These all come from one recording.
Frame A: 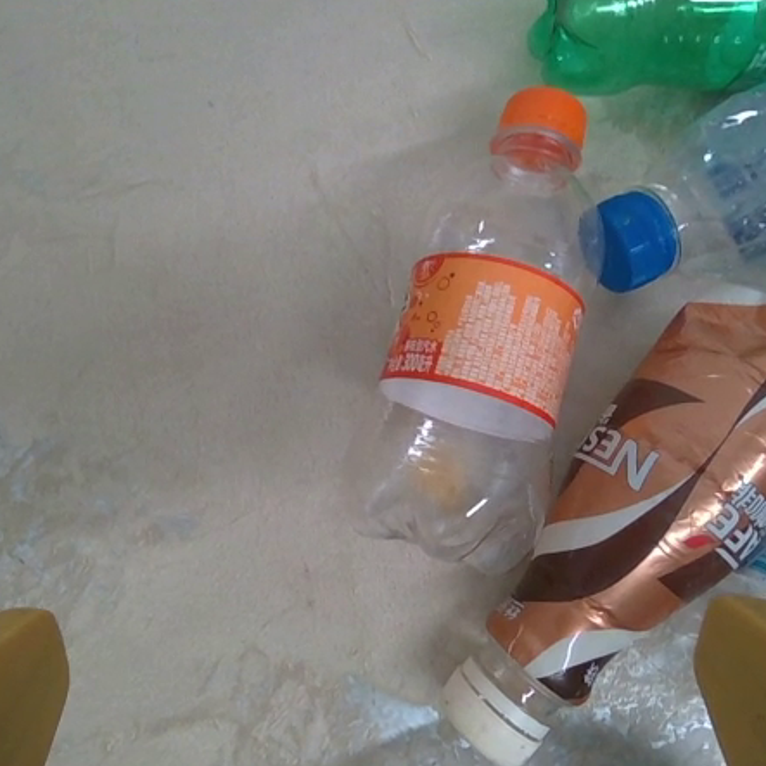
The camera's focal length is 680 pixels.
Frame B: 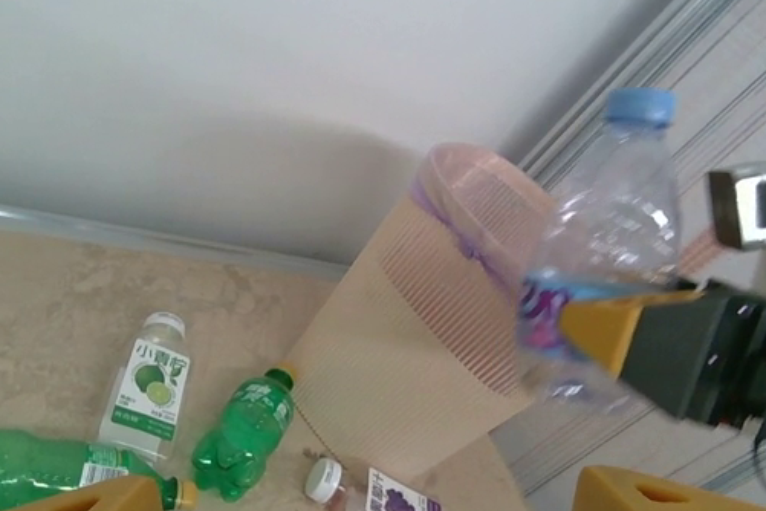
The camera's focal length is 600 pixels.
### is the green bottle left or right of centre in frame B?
left

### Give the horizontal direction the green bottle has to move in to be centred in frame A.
left

